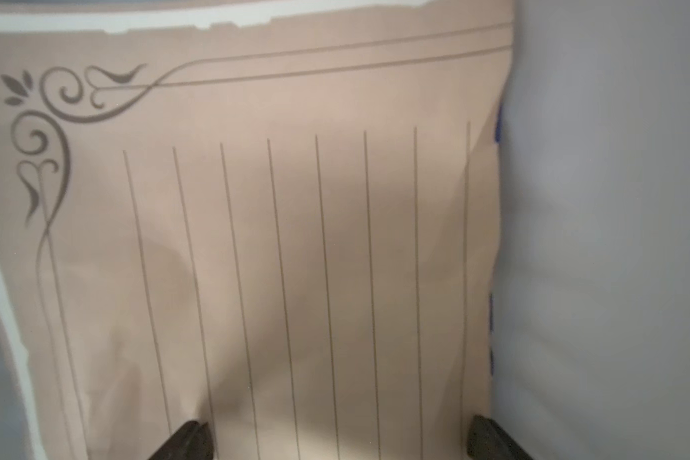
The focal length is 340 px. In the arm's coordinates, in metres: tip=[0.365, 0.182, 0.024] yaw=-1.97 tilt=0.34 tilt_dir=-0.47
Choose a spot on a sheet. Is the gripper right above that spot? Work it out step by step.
Sheet: pixel (290, 227)
Spot straight below the gripper: (342, 425)
Gap right in the picture ≈ -0.015 m
Gap up in the picture ≈ 0.056 m
Picture right, in the arm's axes = (cos(yaw), sin(yaw)) = (cos(-1.97), sin(-1.97)) = (-0.389, -0.921)
Picture up, in the arm's axes = (-sin(yaw), cos(yaw)) = (0.921, -0.389)
Move = gap right × picture right + gap up × picture up = -0.015 × (-0.389, -0.921) + 0.056 × (0.921, -0.389) = (0.057, -0.008) m
Goal = tip + move = (0.365, 0.182) + (0.057, -0.008) = (0.422, 0.174) m
Length of the move = √(0.057² + (-0.008)²) = 0.058 m
Lined up (within 0.02 m)? 0.058 ≥ 0.02, so no
